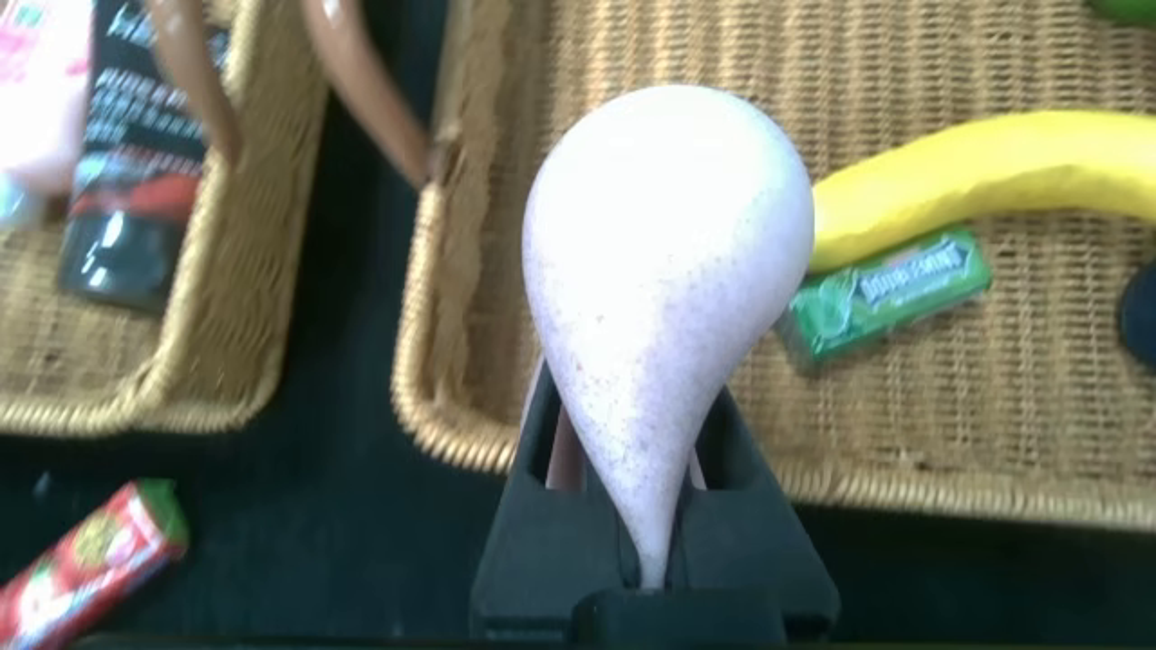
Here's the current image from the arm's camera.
Question: narrower than 5 cm, the green pack?
Answer: Yes

Question: How much distance lies between the green pack at x=887, y=287 and the yellow banana at x=978, y=172, point to point?
Answer: Roughly 5.4 cm

Question: What's the camera's distance to the pale pink peach-like ball?
Answer: Roughly 7.7 cm

Question: I'd like the distance from the camera to the yellow banana.
Answer: Roughly 22.2 cm

